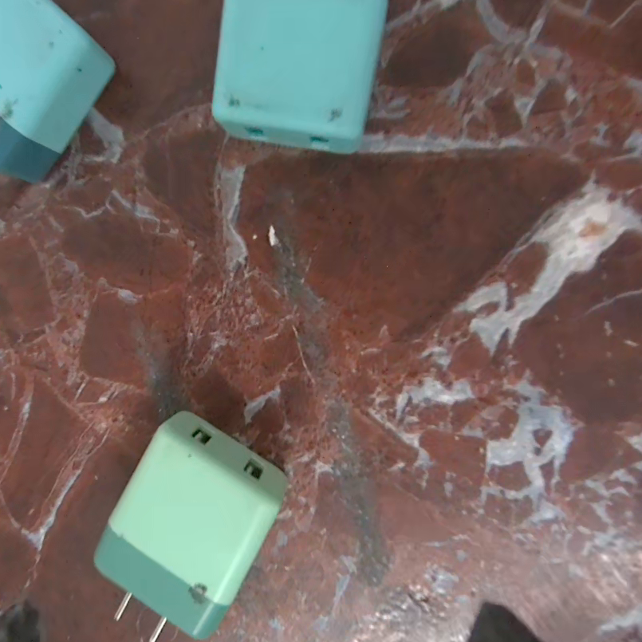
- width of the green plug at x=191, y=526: 4.1 centimetres
